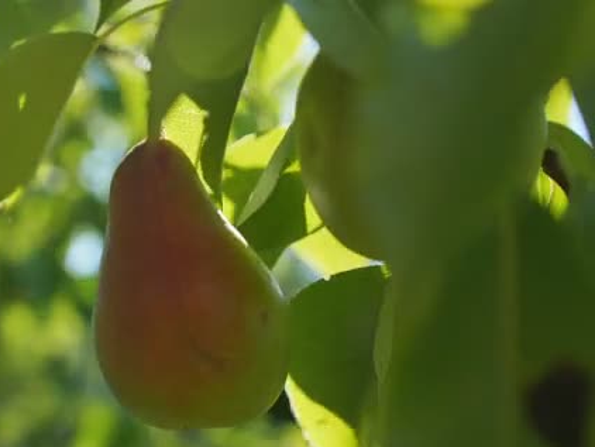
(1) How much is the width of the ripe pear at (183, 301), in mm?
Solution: Just about 57 mm.
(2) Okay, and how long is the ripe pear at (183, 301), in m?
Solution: Around 0.091 m, longest side.
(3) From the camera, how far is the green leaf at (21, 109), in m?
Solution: Maybe 0.766 m.
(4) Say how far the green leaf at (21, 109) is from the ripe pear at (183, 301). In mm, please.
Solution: About 106 mm.
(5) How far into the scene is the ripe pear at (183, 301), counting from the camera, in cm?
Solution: Around 70.0 cm.
